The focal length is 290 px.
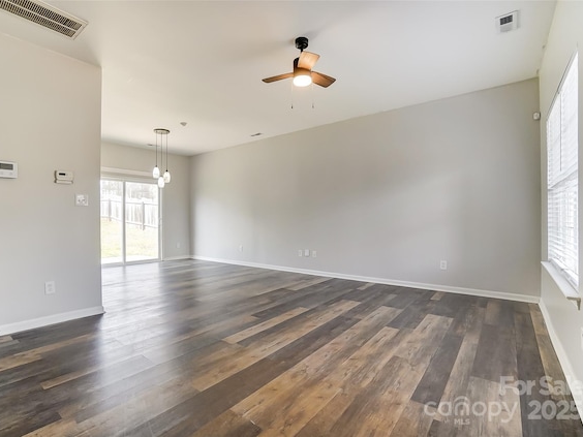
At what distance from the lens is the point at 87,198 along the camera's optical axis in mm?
3100

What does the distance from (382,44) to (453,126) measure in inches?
77.9

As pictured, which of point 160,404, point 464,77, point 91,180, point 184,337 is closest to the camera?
point 160,404

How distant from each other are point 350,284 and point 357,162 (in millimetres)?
2077

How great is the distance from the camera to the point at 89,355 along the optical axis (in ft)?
7.22

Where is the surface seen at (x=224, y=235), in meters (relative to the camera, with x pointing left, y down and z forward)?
(1.69, 0.41, 7.15)

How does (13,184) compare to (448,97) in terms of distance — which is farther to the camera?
(448,97)

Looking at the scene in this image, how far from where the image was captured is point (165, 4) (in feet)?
7.44

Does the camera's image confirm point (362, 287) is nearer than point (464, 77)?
No

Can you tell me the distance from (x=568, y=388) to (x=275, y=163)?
5268 mm

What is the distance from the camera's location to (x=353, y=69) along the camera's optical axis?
3389mm

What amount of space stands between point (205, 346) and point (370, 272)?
3251 millimetres

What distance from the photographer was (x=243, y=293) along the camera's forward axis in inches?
162

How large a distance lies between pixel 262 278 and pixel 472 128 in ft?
13.0

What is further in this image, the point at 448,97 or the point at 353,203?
the point at 353,203

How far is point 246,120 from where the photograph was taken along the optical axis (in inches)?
200

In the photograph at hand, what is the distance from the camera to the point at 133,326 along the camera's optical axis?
282 cm

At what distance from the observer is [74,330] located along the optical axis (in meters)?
2.69

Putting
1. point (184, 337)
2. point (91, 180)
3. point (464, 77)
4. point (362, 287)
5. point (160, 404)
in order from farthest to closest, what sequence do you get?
point (362, 287) > point (464, 77) > point (91, 180) > point (184, 337) > point (160, 404)

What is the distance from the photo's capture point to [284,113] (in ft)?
15.7

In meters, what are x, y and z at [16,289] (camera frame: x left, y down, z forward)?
(2.65, 0.69, 2.64)

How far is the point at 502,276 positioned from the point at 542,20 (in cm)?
287

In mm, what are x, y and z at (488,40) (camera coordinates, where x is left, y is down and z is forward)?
(-1889, -1716, 2905)
